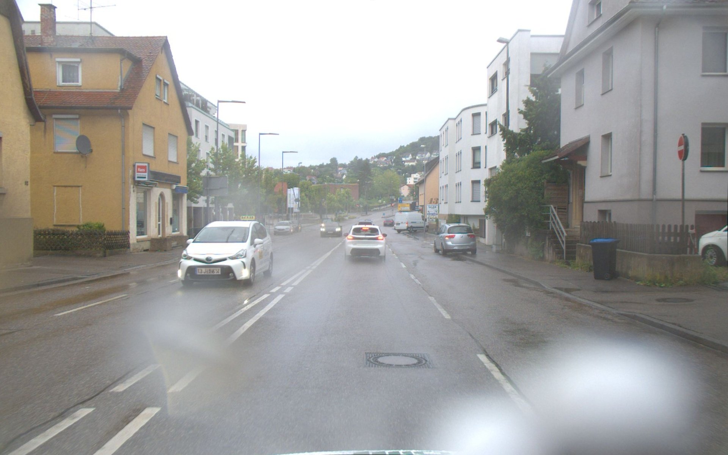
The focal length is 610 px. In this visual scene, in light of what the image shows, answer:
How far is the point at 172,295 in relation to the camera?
43.8 ft

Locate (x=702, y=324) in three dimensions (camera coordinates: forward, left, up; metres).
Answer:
(9.25, -5.02, -1.45)

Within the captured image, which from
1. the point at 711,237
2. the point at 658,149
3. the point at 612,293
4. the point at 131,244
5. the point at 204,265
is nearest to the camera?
the point at 612,293

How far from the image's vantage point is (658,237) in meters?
19.0

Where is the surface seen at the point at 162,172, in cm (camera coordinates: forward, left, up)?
(3245, 1102, 260)

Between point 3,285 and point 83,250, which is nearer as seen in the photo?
point 3,285

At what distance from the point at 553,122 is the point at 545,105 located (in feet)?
3.83

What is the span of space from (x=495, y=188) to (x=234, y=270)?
14139mm

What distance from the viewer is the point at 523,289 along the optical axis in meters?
15.0

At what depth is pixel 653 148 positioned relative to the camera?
748 inches

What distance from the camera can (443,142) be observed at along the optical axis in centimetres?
6655

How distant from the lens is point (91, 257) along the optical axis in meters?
25.4

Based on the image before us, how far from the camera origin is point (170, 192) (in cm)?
3402

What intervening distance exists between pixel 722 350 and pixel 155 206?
2848 centimetres

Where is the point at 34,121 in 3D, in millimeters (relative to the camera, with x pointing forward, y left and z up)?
(20013, 10962, 3188)

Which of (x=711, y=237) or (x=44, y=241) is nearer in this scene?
(x=711, y=237)

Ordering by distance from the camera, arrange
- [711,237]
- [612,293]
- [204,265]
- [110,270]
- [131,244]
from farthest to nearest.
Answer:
[131,244] > [110,270] > [711,237] > [204,265] > [612,293]

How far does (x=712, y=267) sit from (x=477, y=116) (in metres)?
38.4

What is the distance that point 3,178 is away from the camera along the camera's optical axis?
1850cm

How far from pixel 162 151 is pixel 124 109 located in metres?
4.89

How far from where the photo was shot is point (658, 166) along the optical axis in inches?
748

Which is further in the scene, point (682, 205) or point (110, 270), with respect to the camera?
point (110, 270)

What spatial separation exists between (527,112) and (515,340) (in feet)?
74.2
